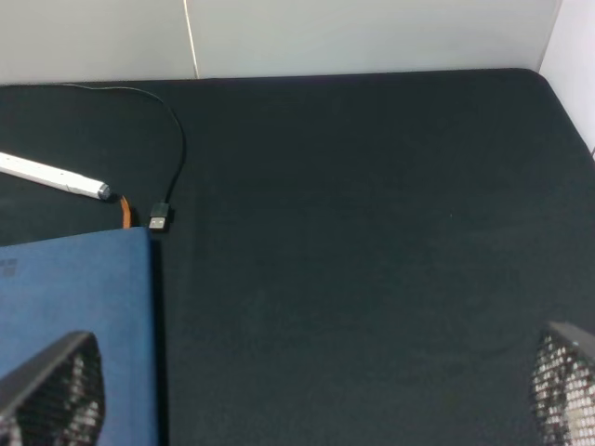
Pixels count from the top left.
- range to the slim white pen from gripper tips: 17.2 in
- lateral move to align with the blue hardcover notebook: Left 6.0 in
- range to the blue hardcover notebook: 15.8 in
